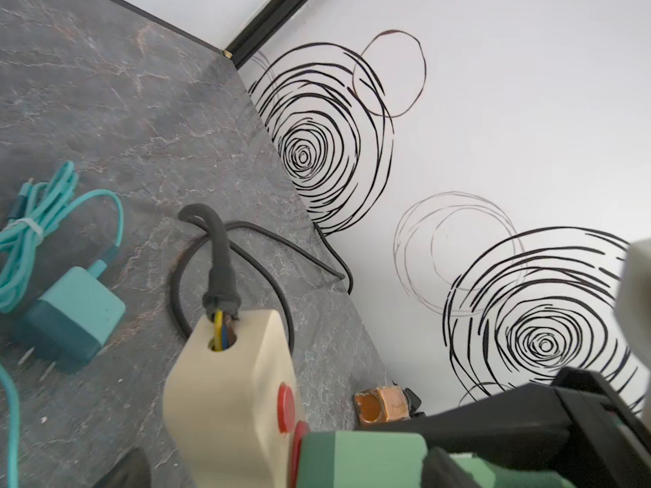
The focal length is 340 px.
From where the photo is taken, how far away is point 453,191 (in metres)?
0.595

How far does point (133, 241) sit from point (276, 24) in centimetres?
51.2

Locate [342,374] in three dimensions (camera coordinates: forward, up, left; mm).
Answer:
(466, -170, -21)

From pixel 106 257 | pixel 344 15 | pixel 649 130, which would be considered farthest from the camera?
pixel 344 15

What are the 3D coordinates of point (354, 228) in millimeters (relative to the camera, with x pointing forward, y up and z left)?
(653, 24, -49)

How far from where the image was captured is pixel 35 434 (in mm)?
158

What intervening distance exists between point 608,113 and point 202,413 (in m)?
0.635

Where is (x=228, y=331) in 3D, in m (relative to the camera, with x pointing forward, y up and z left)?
(0.112, -0.028, 0.033)

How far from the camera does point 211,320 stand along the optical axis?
0.377ft

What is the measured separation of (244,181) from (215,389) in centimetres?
39.3

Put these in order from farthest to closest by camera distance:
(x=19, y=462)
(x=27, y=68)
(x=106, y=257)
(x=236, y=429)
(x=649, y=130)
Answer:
(x=649, y=130) → (x=27, y=68) → (x=106, y=257) → (x=19, y=462) → (x=236, y=429)

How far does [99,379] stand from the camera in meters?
0.197

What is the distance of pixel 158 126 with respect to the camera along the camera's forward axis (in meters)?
0.355

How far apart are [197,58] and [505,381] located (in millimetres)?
695

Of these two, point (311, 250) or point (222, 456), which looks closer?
point (222, 456)

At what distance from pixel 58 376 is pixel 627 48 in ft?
2.323

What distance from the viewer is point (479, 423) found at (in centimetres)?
13.3

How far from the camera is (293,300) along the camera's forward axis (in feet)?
1.440

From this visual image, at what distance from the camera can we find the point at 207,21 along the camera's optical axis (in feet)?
1.798

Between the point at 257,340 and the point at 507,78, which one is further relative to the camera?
the point at 507,78

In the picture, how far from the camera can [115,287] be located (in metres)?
0.233

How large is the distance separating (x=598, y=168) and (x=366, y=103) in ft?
1.140
